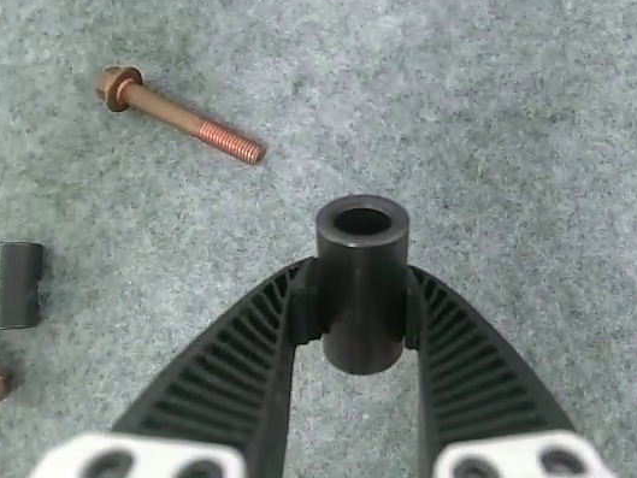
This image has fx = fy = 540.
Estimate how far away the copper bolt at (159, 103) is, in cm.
22.2
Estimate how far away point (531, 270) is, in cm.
21.7
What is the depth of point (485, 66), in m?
0.23
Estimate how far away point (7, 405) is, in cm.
22.3
